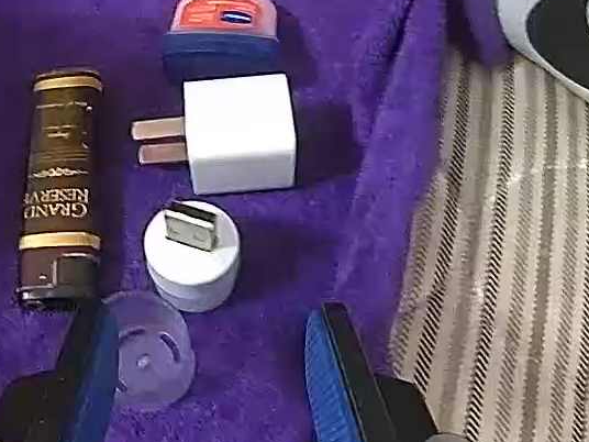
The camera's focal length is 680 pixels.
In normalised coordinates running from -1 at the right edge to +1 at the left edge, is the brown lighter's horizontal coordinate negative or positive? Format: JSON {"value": "positive"}
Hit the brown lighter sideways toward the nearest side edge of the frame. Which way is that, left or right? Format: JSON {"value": "left"}
